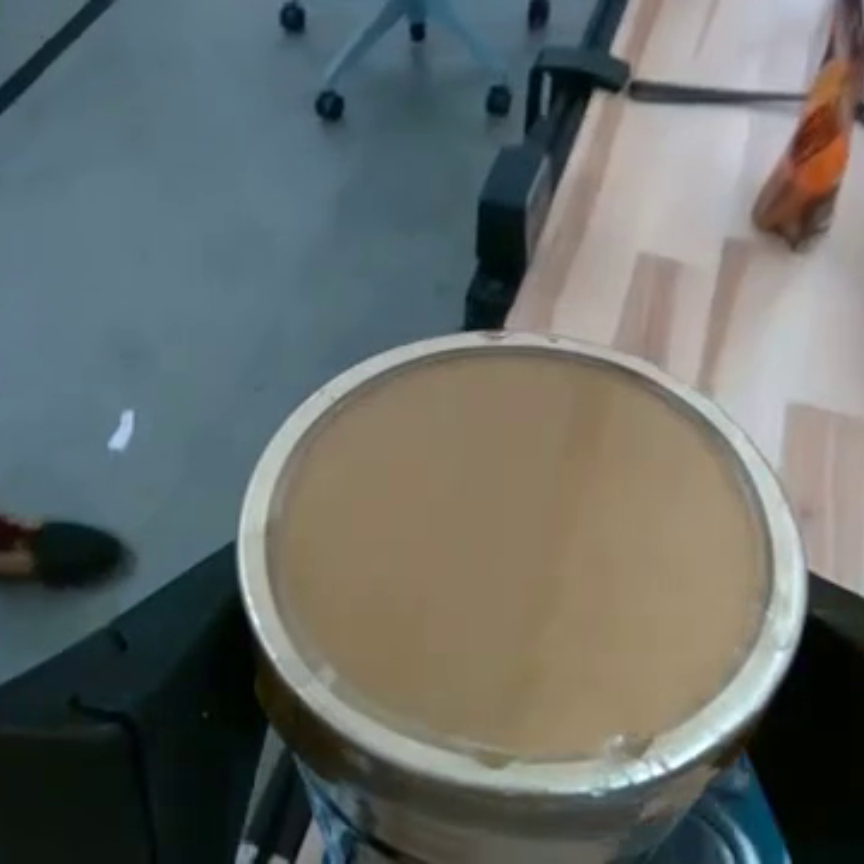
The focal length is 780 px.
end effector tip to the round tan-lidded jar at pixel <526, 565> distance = 1.1 in
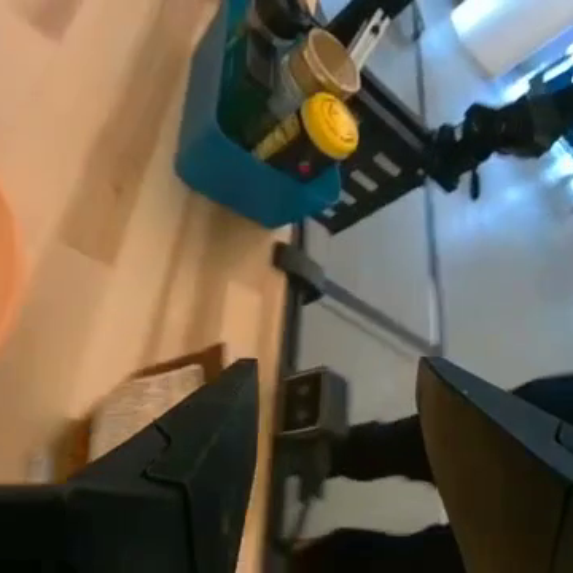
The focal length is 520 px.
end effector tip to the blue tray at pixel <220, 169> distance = 11.9 in
